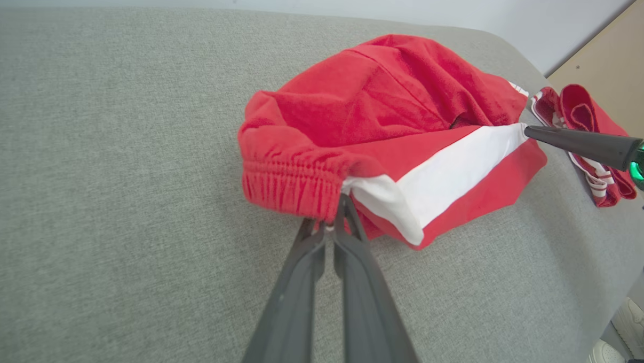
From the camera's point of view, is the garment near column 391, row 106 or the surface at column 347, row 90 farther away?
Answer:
The garment near column 391, row 106
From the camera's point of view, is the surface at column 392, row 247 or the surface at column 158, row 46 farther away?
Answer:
The surface at column 158, row 46
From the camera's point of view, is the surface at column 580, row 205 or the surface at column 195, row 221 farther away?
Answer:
The surface at column 580, row 205
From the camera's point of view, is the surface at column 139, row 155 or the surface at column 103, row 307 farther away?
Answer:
The surface at column 139, row 155
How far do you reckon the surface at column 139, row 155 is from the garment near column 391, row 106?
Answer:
16.2 cm
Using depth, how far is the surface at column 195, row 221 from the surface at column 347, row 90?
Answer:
11.1 cm
